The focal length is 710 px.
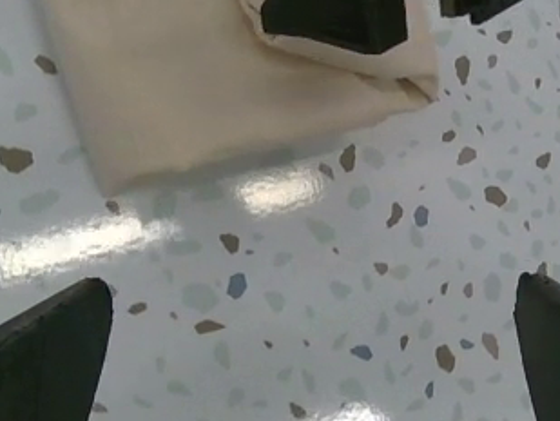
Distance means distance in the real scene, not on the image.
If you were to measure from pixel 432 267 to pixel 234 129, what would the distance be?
18.1cm

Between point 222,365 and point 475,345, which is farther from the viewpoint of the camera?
point 475,345

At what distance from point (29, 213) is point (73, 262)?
35mm

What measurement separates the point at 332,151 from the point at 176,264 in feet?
0.428

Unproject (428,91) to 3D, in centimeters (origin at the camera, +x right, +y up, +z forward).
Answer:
(10.6, 8.5, 49.3)

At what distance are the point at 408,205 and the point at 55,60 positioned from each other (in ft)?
0.813

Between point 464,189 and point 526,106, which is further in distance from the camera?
point 526,106

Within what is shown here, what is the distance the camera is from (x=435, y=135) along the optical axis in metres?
0.514

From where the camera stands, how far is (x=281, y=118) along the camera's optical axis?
0.412 metres

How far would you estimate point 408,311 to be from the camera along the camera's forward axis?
47.9cm

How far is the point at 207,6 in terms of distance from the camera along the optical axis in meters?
0.425

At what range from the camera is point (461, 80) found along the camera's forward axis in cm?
53.3

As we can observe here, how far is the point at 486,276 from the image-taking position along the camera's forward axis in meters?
0.508

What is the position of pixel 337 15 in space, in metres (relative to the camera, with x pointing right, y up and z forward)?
(0.024, 0.080, 0.284)

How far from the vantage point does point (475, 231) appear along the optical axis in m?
0.512

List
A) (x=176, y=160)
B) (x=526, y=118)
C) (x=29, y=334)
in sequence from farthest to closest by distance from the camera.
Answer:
1. (x=526, y=118)
2. (x=176, y=160)
3. (x=29, y=334)

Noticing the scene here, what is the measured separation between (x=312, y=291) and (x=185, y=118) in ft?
0.454

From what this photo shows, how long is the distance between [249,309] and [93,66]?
167 millimetres

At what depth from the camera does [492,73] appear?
548mm

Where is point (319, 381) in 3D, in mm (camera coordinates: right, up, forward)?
(25, -106, 445)

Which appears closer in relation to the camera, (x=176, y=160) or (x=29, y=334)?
(x=29, y=334)

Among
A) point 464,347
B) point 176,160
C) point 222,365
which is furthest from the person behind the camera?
point 464,347

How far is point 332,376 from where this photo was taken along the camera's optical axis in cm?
44.9
